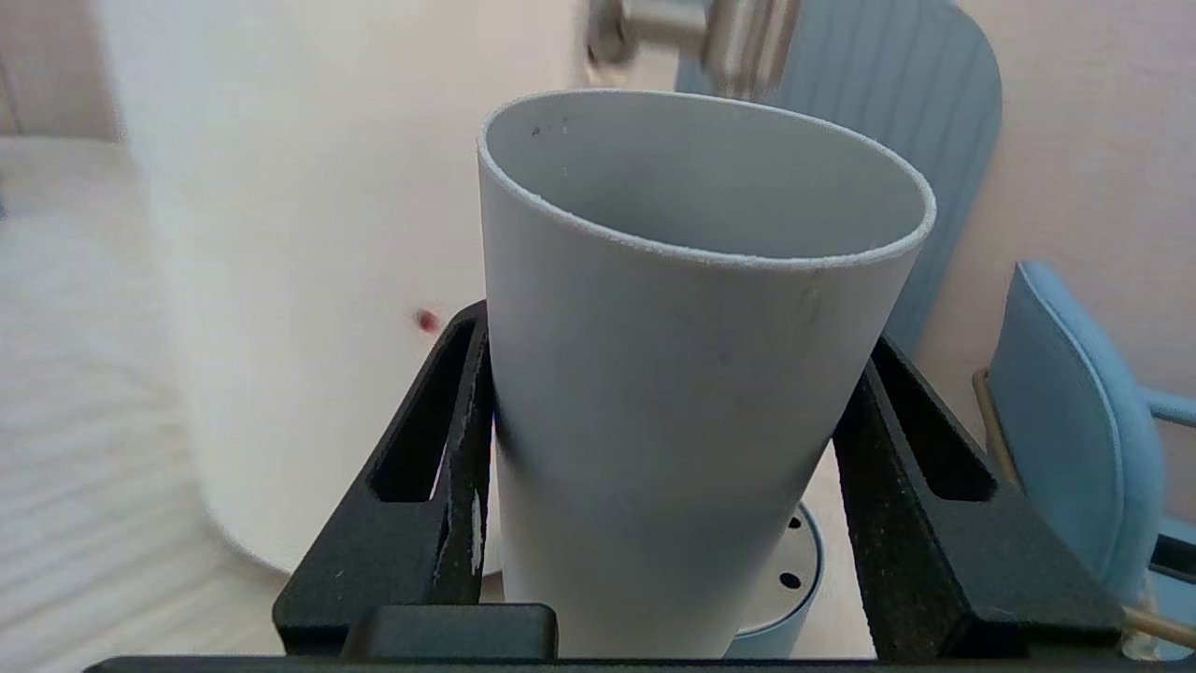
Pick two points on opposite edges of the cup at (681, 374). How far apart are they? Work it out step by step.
Actual span: about 5.6 cm
Edge pixels: (493, 374), (861, 374)
Span in pixels = 861 - 493 = 368 px
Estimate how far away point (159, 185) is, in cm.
19.8
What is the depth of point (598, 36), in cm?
20.1
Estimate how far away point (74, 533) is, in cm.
27.3
